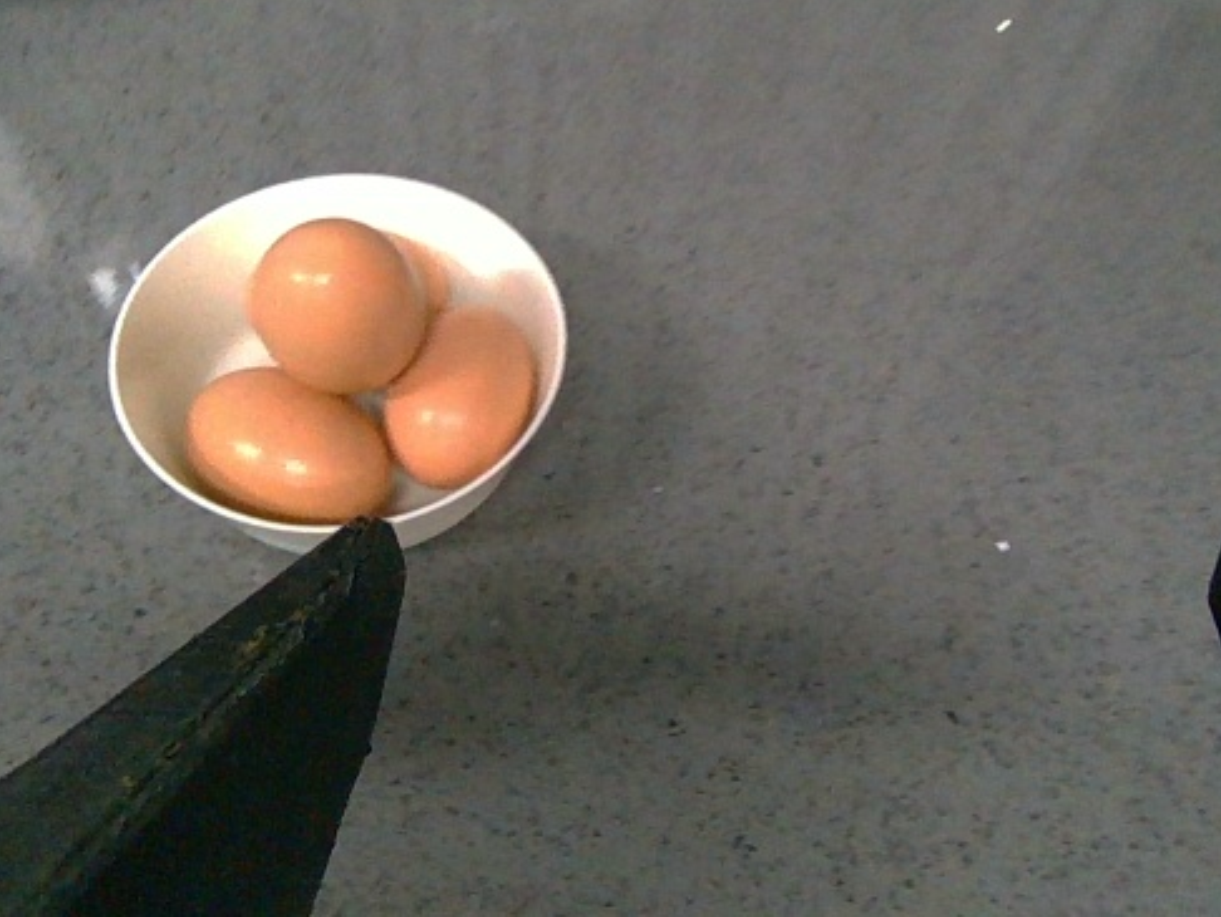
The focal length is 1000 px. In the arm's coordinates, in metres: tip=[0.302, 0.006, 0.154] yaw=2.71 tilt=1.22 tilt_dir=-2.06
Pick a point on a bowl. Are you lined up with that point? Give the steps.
Bowl: pixel (182, 332)
Spot straight below the gripper: (625, 905)
Offset right in the image ~ -0.140 m
Offset up in the image ~ 0.134 m
Image right, in the arm's axes = (cos(yaw), sin(yaw)) = (cos(2.71), sin(2.71)) = (-0.908, 0.418)
Image up, in the arm's axes = (-sin(yaw), cos(yaw)) = (-0.418, -0.908)
Move = offset right * image right + offset up * image up = -0.140 * (-0.908, 0.418) + 0.134 * (-0.418, -0.908) = (0.071, -0.180) m
Target = tip + move = (0.302, 0.006) + (0.071, -0.180) = (0.373, -0.174) m
Distance to move = sqrt(0.071**2 + (-0.180)**2) = 0.193 m
Lined up (within 0.02 m)? 0.193 >= 0.02, so no
